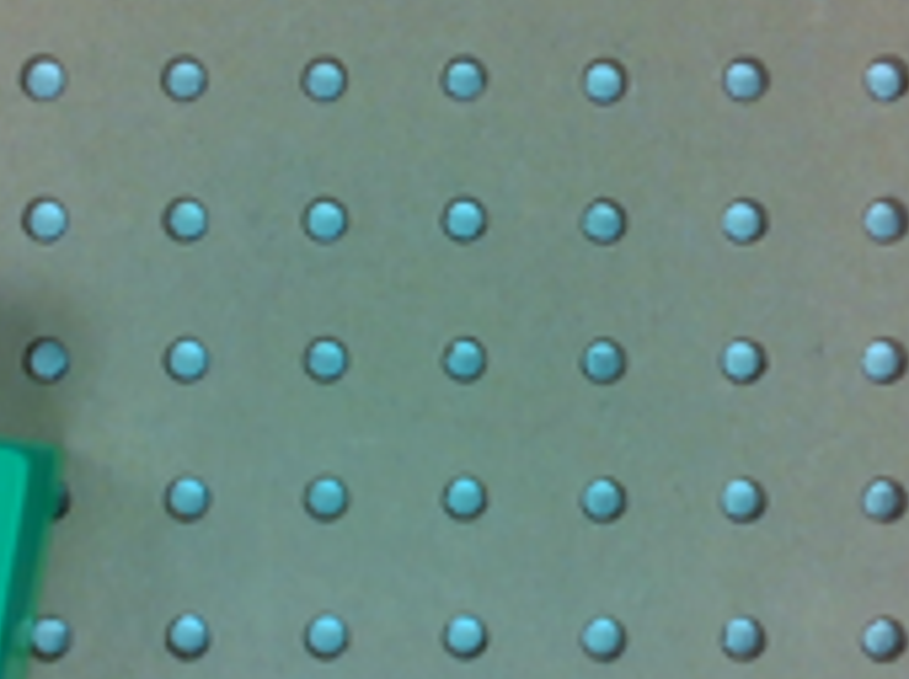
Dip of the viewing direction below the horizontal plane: 87°
